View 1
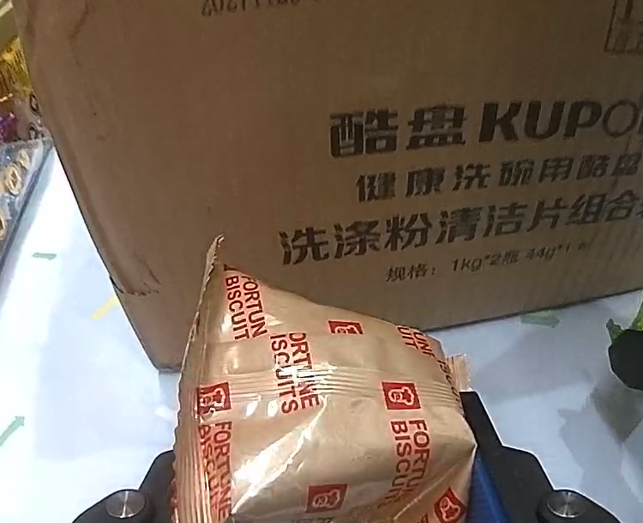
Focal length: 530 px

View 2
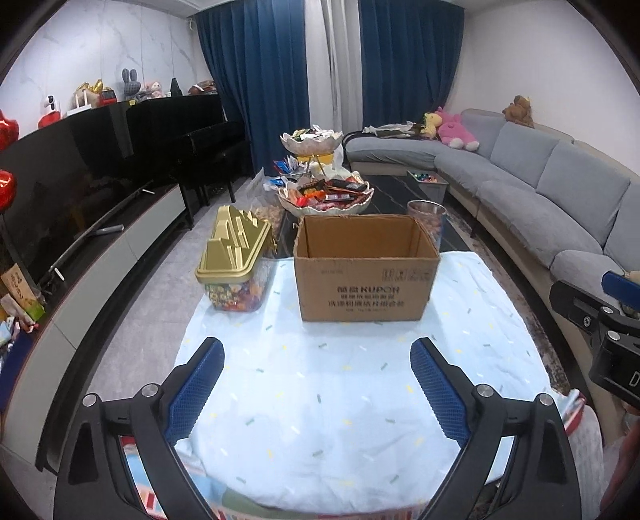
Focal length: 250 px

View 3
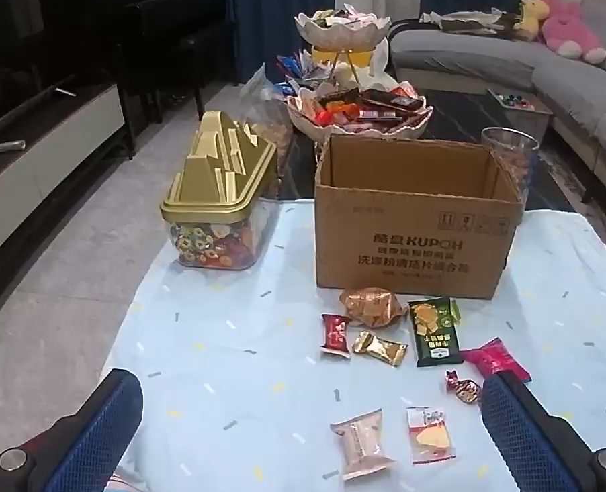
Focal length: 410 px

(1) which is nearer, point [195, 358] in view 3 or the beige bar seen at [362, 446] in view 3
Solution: the beige bar seen at [362, 446] in view 3
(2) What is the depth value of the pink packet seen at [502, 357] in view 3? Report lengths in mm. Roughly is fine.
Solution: approx. 394 millimetres
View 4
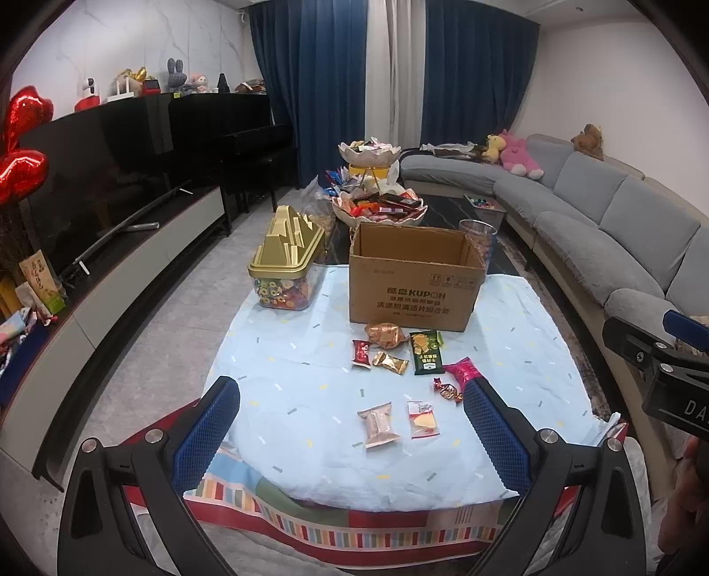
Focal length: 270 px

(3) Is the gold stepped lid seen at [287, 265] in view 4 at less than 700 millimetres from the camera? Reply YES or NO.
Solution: YES
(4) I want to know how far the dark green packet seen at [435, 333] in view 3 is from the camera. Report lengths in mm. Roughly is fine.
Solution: approx. 444 millimetres
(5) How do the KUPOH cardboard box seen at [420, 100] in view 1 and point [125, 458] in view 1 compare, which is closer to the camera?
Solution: the KUPOH cardboard box seen at [420, 100] in view 1
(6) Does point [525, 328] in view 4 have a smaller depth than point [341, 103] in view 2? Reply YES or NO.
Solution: YES
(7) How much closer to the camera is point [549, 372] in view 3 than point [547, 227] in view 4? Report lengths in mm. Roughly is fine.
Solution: 721 millimetres
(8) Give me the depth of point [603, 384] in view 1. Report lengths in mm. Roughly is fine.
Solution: approx. 168 millimetres
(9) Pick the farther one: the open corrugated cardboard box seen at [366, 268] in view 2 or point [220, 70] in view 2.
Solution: point [220, 70] in view 2
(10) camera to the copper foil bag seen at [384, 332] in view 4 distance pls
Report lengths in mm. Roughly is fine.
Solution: approx. 466 millimetres
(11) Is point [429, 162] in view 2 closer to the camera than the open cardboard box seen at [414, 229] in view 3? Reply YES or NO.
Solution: NO
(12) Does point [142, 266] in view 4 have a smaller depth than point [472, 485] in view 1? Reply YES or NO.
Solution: NO
